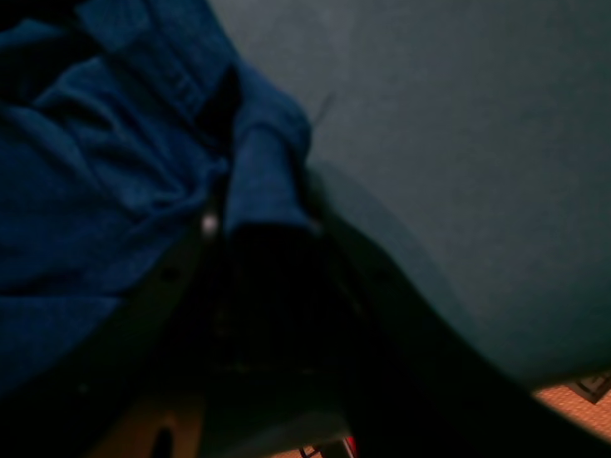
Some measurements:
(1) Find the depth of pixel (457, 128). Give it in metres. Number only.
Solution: 0.121
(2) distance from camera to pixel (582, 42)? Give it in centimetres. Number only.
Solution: 10.9
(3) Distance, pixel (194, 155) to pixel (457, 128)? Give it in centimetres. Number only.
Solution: 7.5
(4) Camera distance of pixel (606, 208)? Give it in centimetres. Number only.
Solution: 10.7
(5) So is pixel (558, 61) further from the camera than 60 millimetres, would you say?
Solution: yep
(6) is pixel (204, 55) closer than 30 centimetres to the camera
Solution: yep
